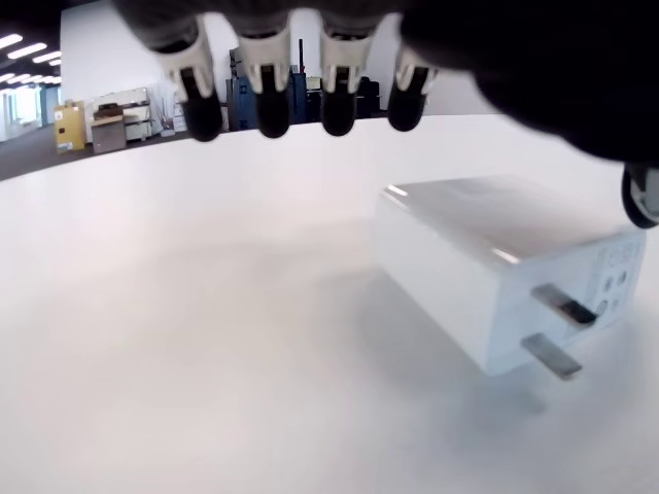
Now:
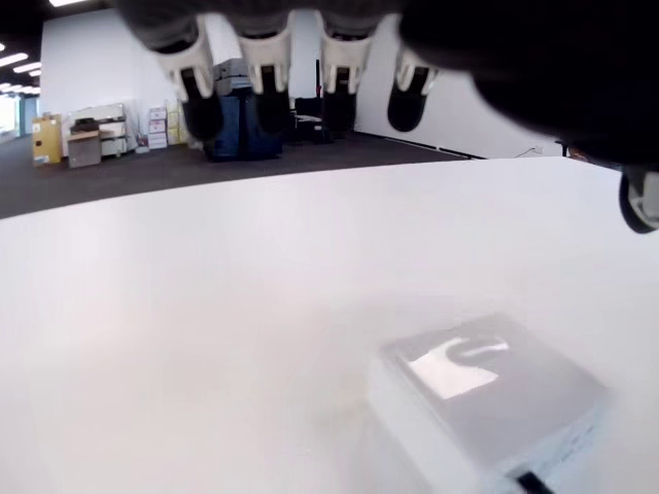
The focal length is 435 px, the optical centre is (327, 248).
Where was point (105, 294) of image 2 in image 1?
[119, 208]
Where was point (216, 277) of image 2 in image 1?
[231, 188]
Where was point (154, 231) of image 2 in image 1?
[173, 165]
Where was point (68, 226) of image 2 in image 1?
[88, 171]
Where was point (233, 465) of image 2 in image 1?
[224, 317]
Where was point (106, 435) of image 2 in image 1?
[96, 303]
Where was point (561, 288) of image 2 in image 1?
[581, 199]
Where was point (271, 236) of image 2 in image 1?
[289, 161]
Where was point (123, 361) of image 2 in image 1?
[127, 249]
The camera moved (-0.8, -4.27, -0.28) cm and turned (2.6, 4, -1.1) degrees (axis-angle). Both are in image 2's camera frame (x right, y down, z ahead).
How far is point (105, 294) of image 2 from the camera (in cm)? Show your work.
Same point in image 1: (119, 208)
Lens distortion: too large to triangulate
Depth: about 22.3 cm
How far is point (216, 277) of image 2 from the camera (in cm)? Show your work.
Same point in image 1: (231, 188)
Lens distortion: small
Without the rotation = (231, 188) rotated by (-2.6, -4, 1.1) degrees = (200, 205)
Shift in y = 205 - 277 = -72 px
Pixels from centre = 205 - 248 = -43 px
Depth = (focal length * move down - pixels from centre * move ahead) / shift = (435 * (-4.27) - (-43) * (-0.28)) / (-72) = (-1857.45 - 12.04) / (-72) = -1869.49 / (-72) = 26.0 cm
